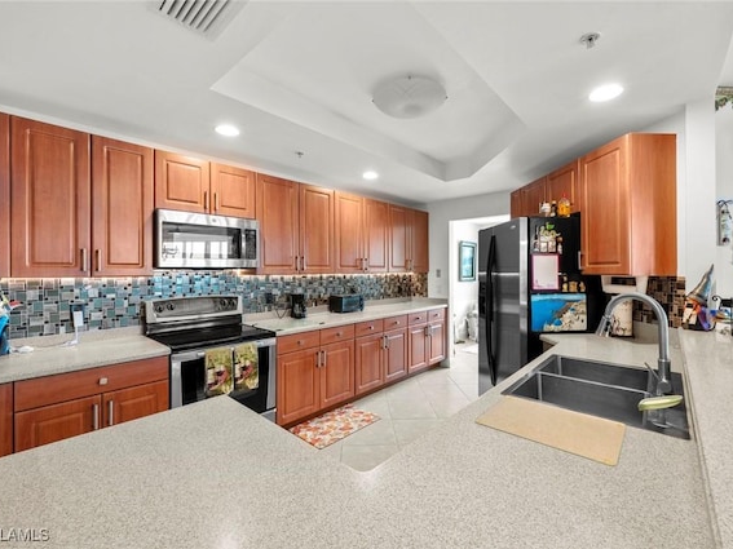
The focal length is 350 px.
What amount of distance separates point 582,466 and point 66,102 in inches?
112

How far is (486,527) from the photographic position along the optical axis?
0.63 metres

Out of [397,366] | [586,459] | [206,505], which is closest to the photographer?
[206,505]

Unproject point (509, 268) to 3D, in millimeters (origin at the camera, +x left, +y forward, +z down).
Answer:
(-1073, 2591, -47)

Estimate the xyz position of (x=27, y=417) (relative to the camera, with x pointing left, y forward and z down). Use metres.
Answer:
(1.65, 1.74, 0.70)

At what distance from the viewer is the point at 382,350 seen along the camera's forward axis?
373cm

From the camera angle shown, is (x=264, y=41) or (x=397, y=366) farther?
(x=397, y=366)

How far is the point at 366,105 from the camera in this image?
237 cm

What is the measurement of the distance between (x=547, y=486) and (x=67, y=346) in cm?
270

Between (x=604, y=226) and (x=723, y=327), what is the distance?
833mm

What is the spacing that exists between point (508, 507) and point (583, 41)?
171 cm

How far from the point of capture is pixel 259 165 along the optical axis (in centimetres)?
316

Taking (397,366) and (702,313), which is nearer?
(702,313)

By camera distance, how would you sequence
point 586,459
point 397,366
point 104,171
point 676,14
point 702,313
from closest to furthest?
point 586,459
point 676,14
point 702,313
point 104,171
point 397,366

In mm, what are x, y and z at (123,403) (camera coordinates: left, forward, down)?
(1370, 2009, 731)

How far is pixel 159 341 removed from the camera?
2.39 metres

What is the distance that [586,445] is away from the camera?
0.93 m

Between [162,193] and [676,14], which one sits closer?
[676,14]

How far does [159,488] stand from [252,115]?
6.61 ft

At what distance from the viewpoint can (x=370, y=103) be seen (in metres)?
2.35

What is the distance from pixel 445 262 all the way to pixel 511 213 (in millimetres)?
1151

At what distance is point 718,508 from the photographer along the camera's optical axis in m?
0.52

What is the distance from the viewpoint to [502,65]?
1.60 m
